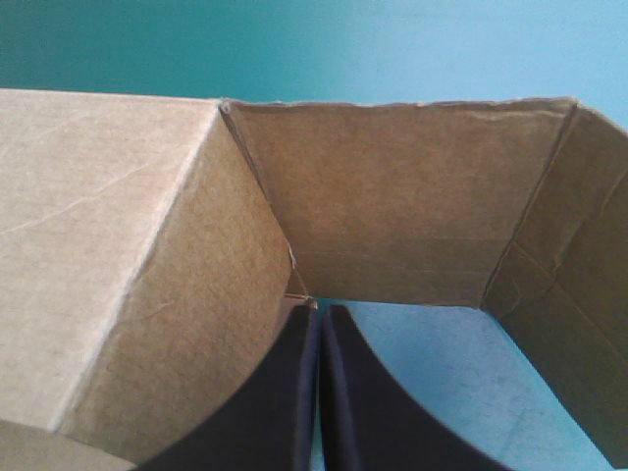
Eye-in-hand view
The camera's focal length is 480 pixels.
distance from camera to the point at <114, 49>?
roughly 38.3 cm
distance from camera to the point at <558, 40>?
roughly 31.8 cm
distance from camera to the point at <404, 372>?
roughly 29.0 cm
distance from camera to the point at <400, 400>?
roughly 7.8 cm
